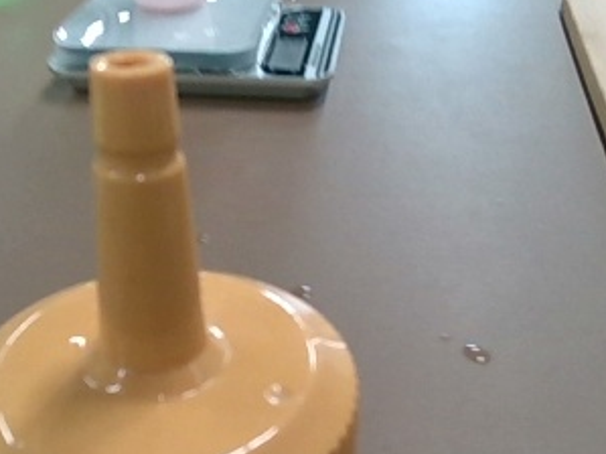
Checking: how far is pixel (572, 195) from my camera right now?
The depth is 17.8 inches.
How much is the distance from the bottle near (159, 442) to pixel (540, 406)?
10.3 inches or so.
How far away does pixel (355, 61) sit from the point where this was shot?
Approximately 24.1 inches.
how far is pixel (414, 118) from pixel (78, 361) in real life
Around 18.0 inches.
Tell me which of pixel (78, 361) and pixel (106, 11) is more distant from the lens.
That's pixel (106, 11).
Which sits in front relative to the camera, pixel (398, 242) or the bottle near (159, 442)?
The bottle near (159, 442).
